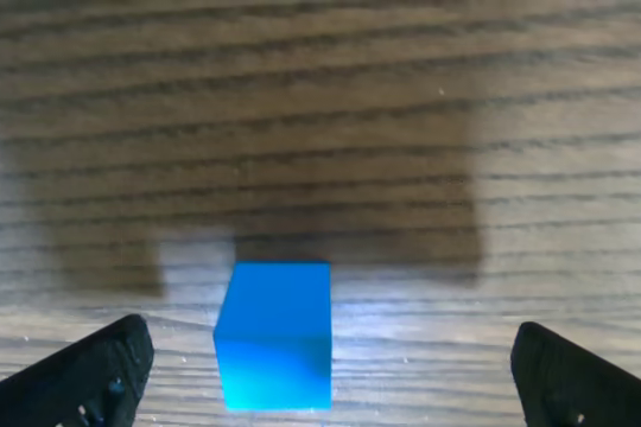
In the gripper's frame, the blue cube at 272,336 sits relative to its pointing line, up or down, at 0.9 centimeters up.
Compared with the fingertips, the blue cube at 272,336 sits off to the side by 1.3 centimeters left.
